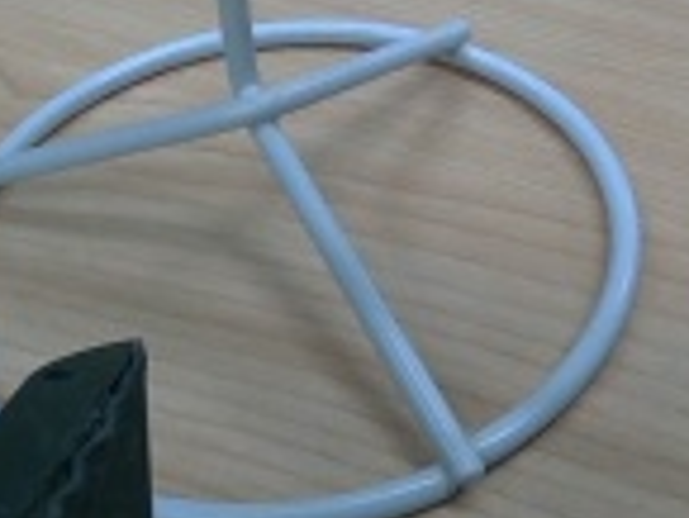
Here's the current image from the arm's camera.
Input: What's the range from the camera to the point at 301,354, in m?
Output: about 0.185m
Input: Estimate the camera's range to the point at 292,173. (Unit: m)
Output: about 0.187m
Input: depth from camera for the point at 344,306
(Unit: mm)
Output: about 192mm
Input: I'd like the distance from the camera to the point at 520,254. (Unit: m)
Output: about 0.199m
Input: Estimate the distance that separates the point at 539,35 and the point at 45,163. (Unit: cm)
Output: about 11.7cm
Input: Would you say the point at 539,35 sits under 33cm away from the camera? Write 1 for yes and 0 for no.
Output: 1
